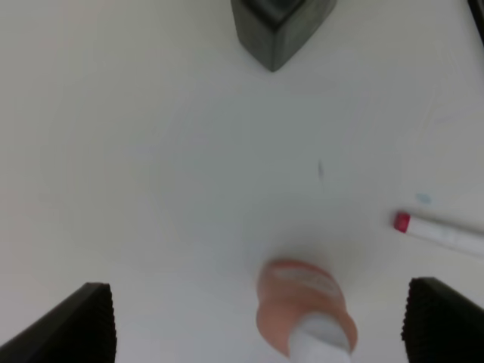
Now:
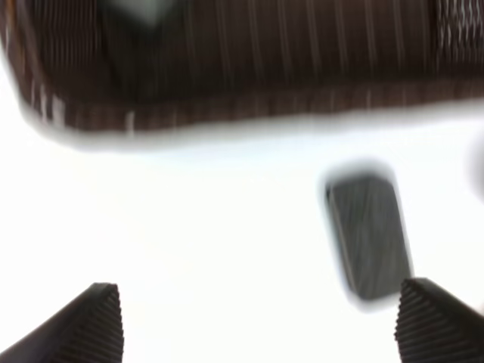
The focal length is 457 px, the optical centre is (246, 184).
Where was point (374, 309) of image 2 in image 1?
out of view
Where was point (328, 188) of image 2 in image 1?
out of view
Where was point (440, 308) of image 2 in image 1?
on the gripper
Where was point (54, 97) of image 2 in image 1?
out of view
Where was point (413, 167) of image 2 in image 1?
out of view
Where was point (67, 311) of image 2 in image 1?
on the gripper
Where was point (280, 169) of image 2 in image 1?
out of view
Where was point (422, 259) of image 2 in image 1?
out of view
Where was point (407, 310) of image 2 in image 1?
on the gripper
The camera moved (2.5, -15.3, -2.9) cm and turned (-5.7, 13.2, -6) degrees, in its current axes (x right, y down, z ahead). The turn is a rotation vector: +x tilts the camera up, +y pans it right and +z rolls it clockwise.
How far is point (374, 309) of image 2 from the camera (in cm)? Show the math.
Match in image 1: out of view, so can't triangulate
Depth ≈ 35.6 cm
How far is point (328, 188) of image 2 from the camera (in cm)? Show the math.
Match in image 1: out of view, so can't triangulate
Depth ≈ 33.1 cm
